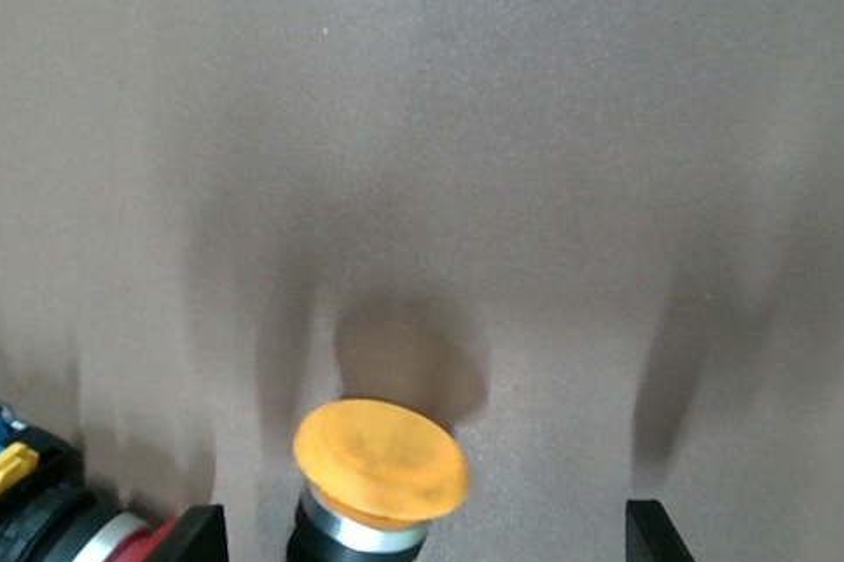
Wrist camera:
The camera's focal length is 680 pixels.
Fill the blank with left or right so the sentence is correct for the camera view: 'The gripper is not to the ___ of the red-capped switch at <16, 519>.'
Left
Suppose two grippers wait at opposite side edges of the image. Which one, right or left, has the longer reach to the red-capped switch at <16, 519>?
Right
